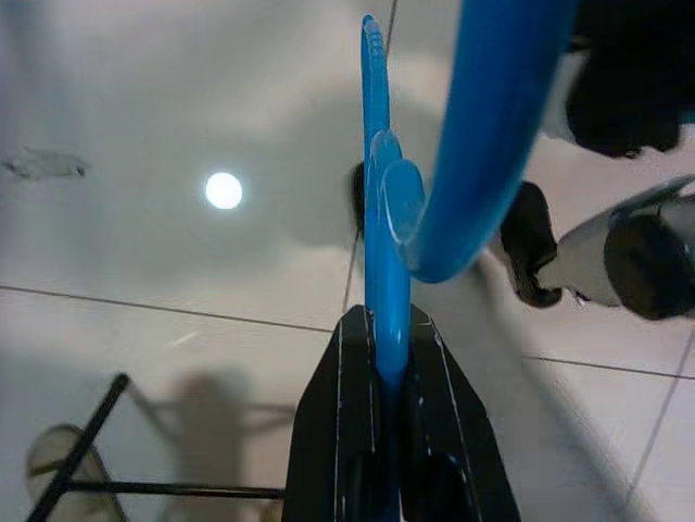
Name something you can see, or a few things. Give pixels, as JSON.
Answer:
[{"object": "blue hanger", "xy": [383, 234]}]

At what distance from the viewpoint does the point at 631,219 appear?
0.35m

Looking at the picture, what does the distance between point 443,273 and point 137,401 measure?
30.95 inches

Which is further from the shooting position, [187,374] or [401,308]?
[187,374]

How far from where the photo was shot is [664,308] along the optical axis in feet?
1.11

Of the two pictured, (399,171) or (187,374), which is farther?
(187,374)

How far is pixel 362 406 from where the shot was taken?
7.1cm

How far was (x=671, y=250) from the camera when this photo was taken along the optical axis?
1.051ft

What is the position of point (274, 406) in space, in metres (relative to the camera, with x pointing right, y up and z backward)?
(-0.120, -0.246, -0.751)

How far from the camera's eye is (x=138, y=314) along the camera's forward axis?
0.69 m

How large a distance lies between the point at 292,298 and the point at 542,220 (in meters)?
0.37

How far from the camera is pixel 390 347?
78 millimetres

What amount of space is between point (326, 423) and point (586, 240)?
42.9 cm

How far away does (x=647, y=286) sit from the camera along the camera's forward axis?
0.34 m

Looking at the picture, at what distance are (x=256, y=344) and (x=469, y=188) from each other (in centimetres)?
68.8

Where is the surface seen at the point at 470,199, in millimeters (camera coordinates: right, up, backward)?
(17, 8, -60)

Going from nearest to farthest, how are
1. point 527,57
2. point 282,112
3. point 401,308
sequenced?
1. point 527,57
2. point 401,308
3. point 282,112

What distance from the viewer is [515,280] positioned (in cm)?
64.5
